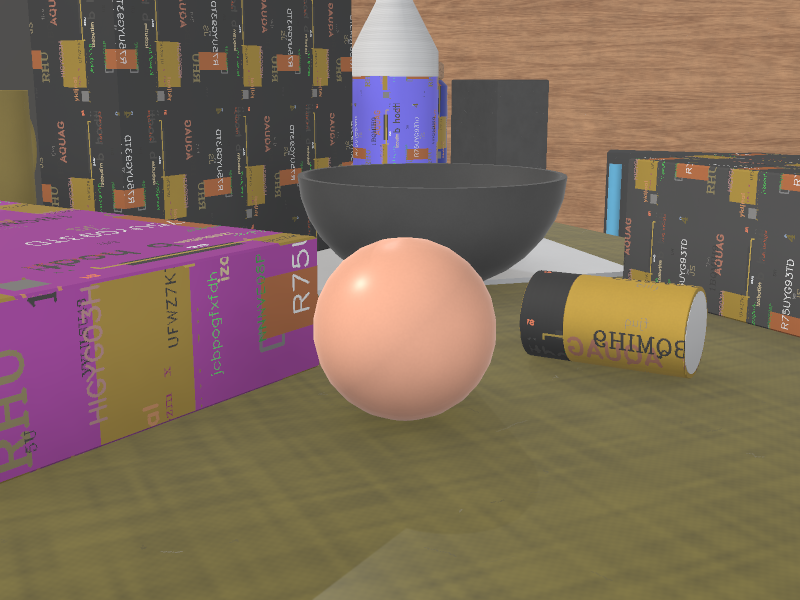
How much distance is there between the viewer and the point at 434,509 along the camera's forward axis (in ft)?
0.81

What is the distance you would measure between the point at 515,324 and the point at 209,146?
18.6cm

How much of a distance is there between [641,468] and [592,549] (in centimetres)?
5.3

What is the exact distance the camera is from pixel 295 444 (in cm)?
29.0

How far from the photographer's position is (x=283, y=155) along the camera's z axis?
557 mm

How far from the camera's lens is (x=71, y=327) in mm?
273

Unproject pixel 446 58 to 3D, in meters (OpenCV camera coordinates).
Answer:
(0.196, -1.015, 4.173)

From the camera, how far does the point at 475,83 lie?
3.46 meters

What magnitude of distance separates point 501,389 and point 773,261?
15.1cm

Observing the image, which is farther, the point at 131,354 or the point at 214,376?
the point at 214,376

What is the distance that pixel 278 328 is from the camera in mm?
346

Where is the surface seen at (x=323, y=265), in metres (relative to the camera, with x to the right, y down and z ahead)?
(-0.043, -0.019, 0.554)

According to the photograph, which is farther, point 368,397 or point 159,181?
point 159,181

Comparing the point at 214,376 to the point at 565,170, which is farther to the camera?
the point at 565,170

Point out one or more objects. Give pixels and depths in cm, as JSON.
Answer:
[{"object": "battery", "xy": [615, 322], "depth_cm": 35.0}, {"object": "mug", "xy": [17, 148], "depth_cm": 70.8}]

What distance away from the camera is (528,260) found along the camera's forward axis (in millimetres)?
570

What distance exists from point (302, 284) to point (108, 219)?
9.8 cm

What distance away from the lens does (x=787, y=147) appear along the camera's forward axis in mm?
3692
